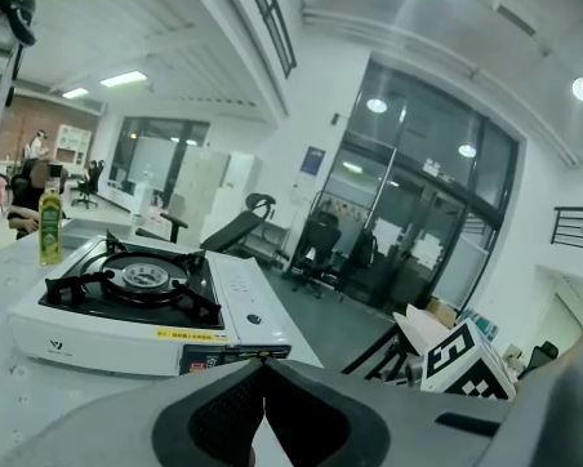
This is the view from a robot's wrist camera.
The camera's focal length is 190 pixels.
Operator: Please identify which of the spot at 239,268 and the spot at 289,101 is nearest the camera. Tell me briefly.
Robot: It looks like the spot at 239,268 is nearer.
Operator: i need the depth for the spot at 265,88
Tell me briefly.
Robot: Depth: 7.6 feet.
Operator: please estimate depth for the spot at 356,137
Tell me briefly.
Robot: Looks like 10.9 feet.
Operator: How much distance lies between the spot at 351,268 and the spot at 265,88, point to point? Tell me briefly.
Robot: ~10.0 feet
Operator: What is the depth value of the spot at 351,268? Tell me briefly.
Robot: Approximately 11.0 feet.
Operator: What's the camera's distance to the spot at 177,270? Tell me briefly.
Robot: Its depth is about 0.9 feet.
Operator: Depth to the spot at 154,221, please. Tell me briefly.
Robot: Approximately 11.6 feet.
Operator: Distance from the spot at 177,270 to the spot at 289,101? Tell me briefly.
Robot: Somewhere around 11.8 feet.
